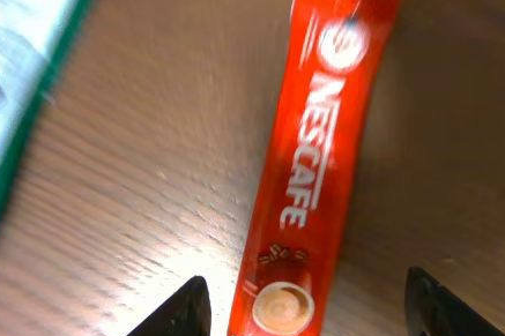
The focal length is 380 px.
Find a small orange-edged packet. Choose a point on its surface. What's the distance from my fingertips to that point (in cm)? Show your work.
Where the fingertips would meet: at (298, 305), depth ~ 9.5 cm
Small orange-edged packet: at (344, 8), depth ~ 11.9 cm
Forward = object depth - fingertip depth = 11.9 - 9.5 = 2.4 cm
Right of the fingertips ~ 1.5 cm
Down from the fingertips ~ -8.5 cm
Straight-line distance = sqrt(forward**2 + right**2 + down**2) = sqrt(2.4**2 + 1.5**2 + (-8.5)**2) = 9.0 cm
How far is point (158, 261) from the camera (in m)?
0.13
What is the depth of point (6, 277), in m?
0.12
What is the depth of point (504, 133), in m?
0.13
